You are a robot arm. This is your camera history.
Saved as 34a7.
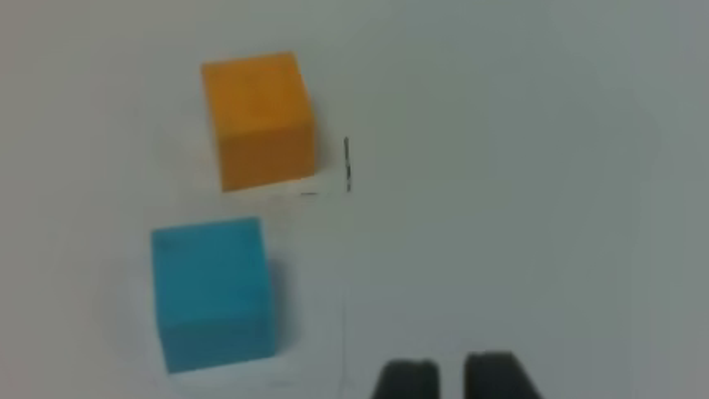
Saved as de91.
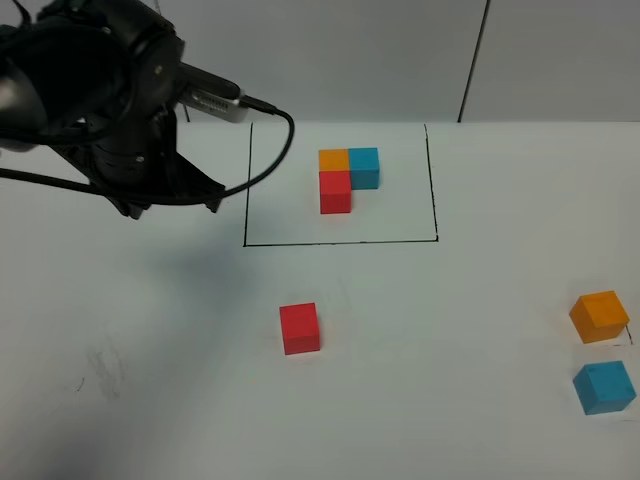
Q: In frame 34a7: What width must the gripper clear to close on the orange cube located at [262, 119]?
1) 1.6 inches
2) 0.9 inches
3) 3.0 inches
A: 1) 1.6 inches
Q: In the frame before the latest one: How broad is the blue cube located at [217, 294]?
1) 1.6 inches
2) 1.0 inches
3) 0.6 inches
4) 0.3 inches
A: 1) 1.6 inches
